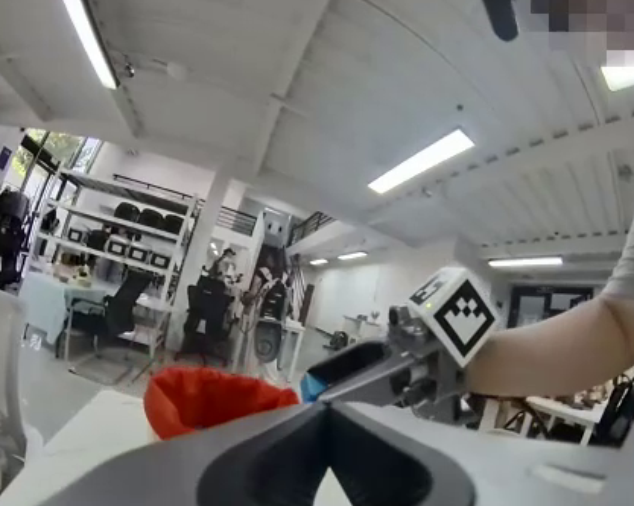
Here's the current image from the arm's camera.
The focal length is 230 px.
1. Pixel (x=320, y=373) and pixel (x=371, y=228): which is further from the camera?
pixel (x=371, y=228)
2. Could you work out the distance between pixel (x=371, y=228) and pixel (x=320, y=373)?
~3.99 m
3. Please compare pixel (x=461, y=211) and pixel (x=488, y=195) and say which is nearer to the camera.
pixel (x=488, y=195)
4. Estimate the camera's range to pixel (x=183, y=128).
~2.83 m
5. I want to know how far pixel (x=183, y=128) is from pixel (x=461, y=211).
~4.09 m
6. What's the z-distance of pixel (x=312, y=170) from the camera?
~3.29 m
